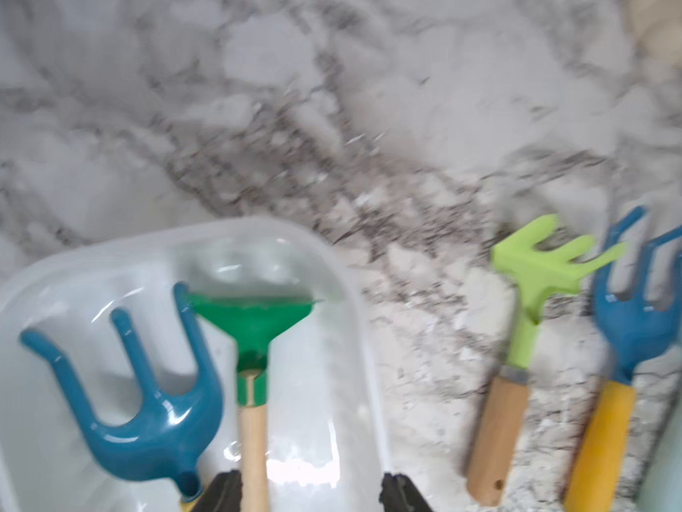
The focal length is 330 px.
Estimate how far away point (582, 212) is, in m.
0.245
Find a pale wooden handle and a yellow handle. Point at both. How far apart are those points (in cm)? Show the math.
Pale wooden handle: at (498, 433), depth: about 22.2 cm
Yellow handle: at (590, 494), depth: about 24.1 cm
Difference across the image: about 9.2 cm
Depth difference = 24.1 - 22.2 = 1.9 cm
Straight-line distance = sqrt(difference across the image^2 + depth difference^2) = sqrt(9.2^2 + 1.9^2) = 9.4 cm
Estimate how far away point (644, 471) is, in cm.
28.1
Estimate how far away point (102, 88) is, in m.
0.183
